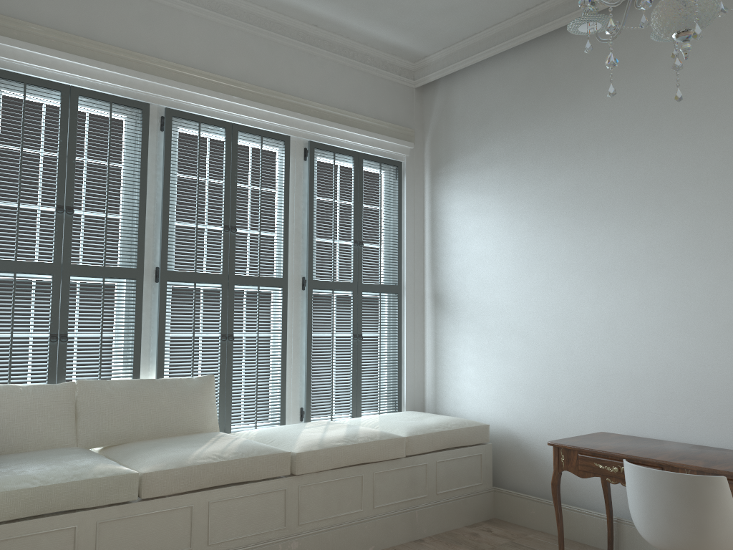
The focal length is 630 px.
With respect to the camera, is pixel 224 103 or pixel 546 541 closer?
pixel 546 541

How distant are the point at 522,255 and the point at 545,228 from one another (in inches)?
9.7

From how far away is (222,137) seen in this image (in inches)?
159

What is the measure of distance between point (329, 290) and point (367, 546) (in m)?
1.67

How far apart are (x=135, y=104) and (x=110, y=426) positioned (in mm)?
1788

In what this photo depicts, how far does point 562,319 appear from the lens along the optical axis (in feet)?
13.2

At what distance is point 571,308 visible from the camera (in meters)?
3.97

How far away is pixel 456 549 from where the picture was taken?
3609 mm

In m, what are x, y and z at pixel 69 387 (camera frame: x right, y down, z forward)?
(-1.52, 0.58, 3.25)

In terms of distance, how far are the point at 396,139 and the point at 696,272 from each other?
7.81 ft

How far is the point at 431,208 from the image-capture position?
4981 millimetres

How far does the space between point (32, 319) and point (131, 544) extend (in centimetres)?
132

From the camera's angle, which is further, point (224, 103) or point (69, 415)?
point (224, 103)

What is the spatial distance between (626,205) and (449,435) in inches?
69.4

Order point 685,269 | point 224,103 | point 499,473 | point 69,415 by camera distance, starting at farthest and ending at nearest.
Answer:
point 499,473
point 224,103
point 685,269
point 69,415

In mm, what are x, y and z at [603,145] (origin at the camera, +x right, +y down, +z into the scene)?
(1440, -791, 3864)

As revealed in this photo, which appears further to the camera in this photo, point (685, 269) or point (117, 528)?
point (685, 269)

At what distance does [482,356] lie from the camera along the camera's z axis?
4.50 metres

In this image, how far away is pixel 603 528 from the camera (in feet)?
11.9

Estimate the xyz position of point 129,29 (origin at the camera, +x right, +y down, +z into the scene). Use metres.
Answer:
(-1.37, -1.41, 3.65)

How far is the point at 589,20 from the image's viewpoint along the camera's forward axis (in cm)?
176

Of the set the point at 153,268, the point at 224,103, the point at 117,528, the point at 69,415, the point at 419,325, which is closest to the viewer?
the point at 117,528

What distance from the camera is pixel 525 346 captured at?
422 cm
